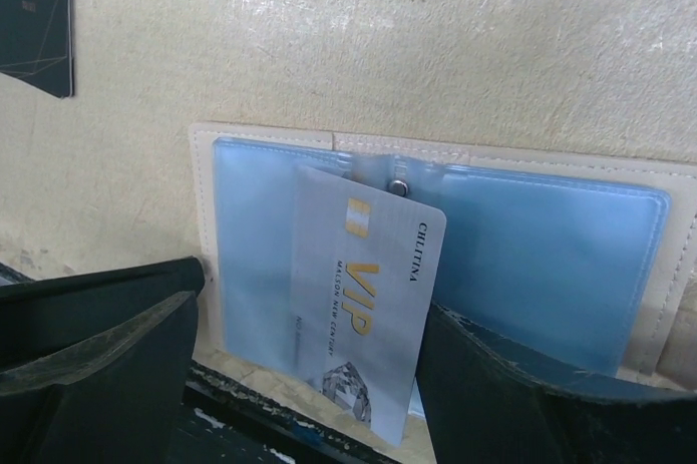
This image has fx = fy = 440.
<question>Am I, at my fingertips, closer than 190 millimetres to the card holder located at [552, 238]? (Y/N)</question>
<answer>Y</answer>
<question>How far must the end effector move forward until its tips are level with the black VIP card located at [5, 27]?</question>
<answer>For the fingertips to be even with the black VIP card located at [5, 27], the arm must advance 115 millimetres.</answer>
<question>Verify: TCP axis passes within 50 millimetres of the silvery credit card located at [369, 234]. (Y/N)</question>
<answer>Y</answer>
<question>Relative to my fingertips, how far to the side is the black VIP card located at [5, 27]?</question>
<answer>With respect to the gripper tips, the lateral displacement of the black VIP card located at [5, 27] is 132 millimetres to the left.</answer>
<question>Find the depth of the silvery credit card located at [369, 234].</question>
<answer>The z-distance from the camera to the silvery credit card located at [369, 234] is 131 millimetres.</answer>
